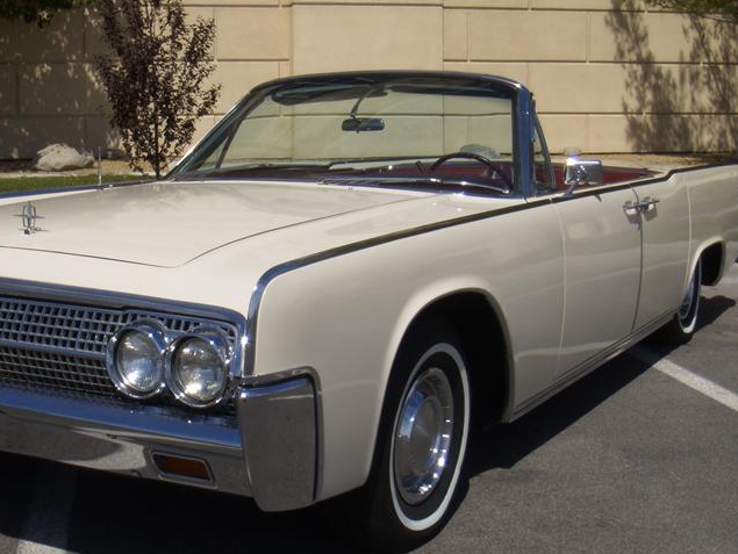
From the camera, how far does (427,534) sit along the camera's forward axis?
3661mm

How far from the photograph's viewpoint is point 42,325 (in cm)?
311

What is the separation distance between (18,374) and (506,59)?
630 inches

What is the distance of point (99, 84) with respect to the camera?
57.8 feet

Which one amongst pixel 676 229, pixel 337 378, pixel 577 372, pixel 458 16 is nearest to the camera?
pixel 337 378

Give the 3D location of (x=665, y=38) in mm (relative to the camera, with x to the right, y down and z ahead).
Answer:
(5016, -4043, 19189)

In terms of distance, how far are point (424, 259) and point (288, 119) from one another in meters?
1.76

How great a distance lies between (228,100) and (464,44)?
12.8ft

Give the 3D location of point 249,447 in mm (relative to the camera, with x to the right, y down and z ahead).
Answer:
(-297, 423, 2774)

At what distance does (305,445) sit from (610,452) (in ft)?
7.22

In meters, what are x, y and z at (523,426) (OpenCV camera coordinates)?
(0.68, 0.66, 5.04)

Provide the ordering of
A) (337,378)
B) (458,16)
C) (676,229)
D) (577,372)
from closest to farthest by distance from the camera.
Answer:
(337,378)
(577,372)
(676,229)
(458,16)

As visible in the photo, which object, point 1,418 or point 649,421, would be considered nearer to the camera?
point 1,418

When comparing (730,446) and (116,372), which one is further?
(730,446)

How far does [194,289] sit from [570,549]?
159cm

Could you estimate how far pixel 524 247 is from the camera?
4012 mm

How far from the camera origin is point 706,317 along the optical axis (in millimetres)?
7559

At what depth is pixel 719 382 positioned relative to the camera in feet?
19.2

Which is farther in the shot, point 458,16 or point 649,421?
point 458,16

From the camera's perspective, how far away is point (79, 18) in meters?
17.4

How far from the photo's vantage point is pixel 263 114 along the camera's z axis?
5.02m

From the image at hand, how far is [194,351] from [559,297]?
178 cm

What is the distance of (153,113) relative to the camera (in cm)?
1063
